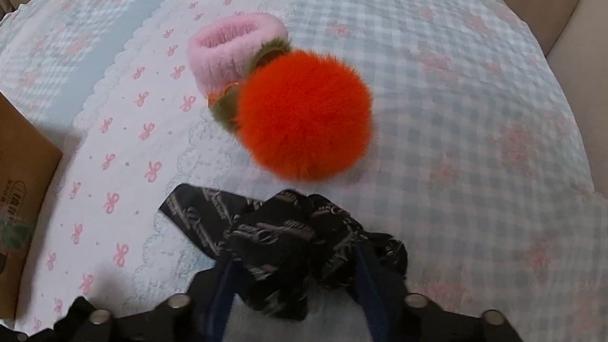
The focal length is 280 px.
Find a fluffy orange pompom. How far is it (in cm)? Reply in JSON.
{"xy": [305, 107], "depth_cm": 12.6}
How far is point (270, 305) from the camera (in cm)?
11.5
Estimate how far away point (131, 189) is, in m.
0.164
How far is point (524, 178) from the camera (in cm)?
15.7
